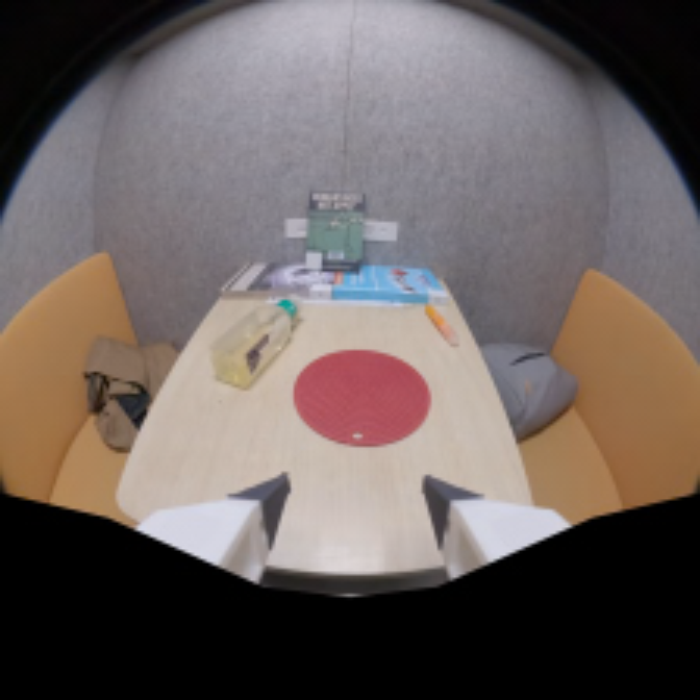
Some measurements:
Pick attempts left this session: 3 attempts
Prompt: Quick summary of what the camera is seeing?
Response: A gripper's view of a light wood table in a grey-walled booth, with a bottle, a round red mat and some books on it, and orange seats on either side.

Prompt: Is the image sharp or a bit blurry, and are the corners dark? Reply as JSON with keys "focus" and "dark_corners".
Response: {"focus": "a bit blurry", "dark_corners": true}

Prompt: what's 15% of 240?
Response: 15% of 240 is 36.

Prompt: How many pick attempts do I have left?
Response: You have 3 attempts left.

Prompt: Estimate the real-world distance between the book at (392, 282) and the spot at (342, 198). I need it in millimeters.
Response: ~247 millimetres.

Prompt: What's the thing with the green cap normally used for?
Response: It's a bottle, normally used for holding liquid.

